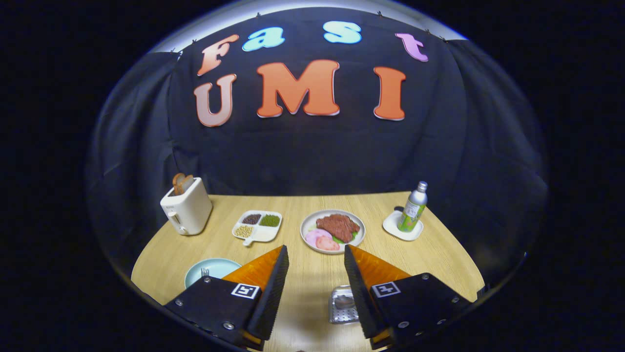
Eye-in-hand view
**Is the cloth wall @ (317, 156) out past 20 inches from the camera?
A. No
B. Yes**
B

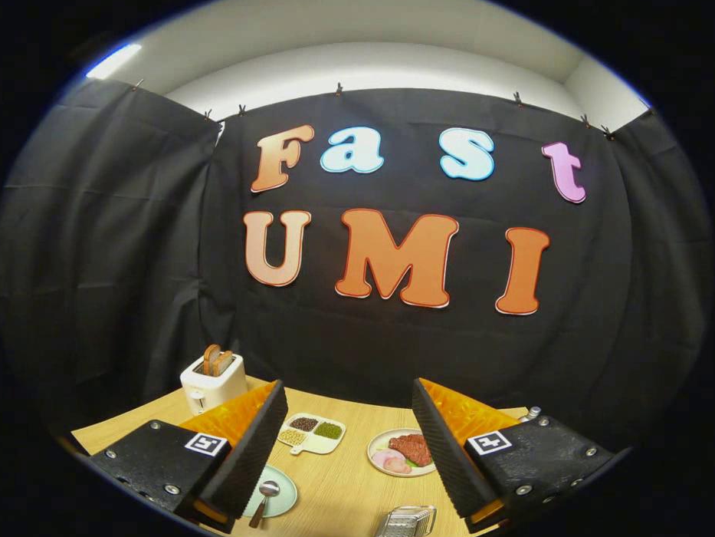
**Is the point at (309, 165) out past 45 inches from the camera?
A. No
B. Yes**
A

